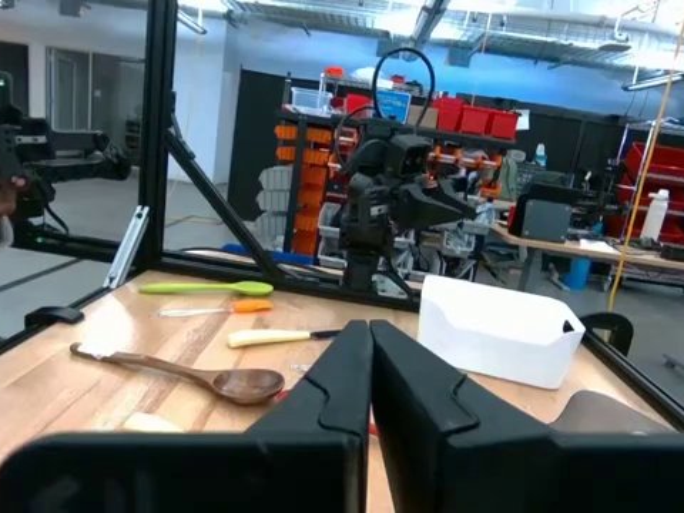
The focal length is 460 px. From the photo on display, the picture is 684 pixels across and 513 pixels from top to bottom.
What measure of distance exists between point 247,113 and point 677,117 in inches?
172.05

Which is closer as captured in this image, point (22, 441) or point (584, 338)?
point (22, 441)

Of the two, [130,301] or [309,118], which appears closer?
[130,301]

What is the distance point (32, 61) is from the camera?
4.491 m

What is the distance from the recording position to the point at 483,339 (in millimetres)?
574

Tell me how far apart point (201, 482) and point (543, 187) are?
7.996 feet

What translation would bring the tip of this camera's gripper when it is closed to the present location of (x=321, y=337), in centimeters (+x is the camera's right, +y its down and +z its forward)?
(-3.4, 8.8, 50.5)

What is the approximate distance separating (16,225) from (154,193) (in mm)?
260

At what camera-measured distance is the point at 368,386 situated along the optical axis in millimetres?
73

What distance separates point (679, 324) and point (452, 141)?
9.572ft

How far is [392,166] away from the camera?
2.083ft

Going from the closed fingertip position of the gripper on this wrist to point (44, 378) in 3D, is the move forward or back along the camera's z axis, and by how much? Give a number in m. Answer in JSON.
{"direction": "forward", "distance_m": 0.315}

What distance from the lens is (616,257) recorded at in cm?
210.4

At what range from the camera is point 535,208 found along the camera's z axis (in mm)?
2240

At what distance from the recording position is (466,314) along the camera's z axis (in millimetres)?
675

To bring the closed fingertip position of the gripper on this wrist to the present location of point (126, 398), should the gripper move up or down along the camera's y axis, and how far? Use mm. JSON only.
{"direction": "down", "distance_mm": 112}

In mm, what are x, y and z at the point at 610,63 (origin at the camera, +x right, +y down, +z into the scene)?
(2620, -1889, 4602)

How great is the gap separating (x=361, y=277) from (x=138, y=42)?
493.9 centimetres

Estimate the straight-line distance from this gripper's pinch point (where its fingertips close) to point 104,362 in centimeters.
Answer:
45.0

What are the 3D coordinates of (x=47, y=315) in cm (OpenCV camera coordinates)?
(-35.7, 7.2, 54.0)

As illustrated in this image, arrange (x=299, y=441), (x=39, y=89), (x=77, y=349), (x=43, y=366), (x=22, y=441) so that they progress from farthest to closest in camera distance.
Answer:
(x=39, y=89)
(x=77, y=349)
(x=43, y=366)
(x=22, y=441)
(x=299, y=441)

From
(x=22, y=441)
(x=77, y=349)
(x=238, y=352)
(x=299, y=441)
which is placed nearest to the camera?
(x=299, y=441)

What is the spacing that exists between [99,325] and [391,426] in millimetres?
560

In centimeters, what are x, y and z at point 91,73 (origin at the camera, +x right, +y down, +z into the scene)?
(-256.8, -187.8, 460.1)

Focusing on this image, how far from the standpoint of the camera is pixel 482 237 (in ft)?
7.924

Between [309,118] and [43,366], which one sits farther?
[309,118]

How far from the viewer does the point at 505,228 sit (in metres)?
2.373
